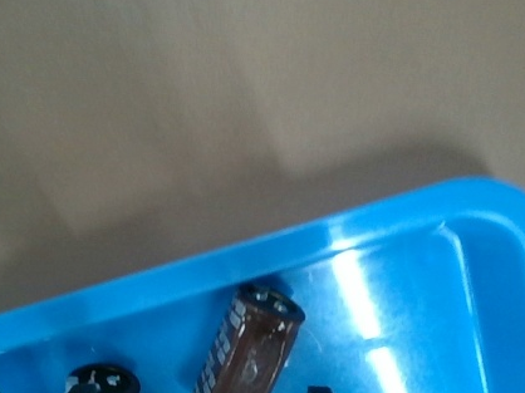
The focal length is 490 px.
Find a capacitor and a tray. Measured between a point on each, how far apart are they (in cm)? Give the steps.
Capacitor: at (248, 354), depth: about 18.5 cm
Tray: at (430, 290), depth: about 20.8 cm
Gap in the image plane: about 8.2 cm
Depth gap = 20.8 - 18.5 = 2.3 cm
Distance = sqrt(gap in the image plane^2 + depth gap^2) = sqrt(8.2^2 + 2.3^2) = 8.5 cm
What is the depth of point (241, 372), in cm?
18.7
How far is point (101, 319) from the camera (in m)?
0.181
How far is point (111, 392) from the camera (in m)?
0.196
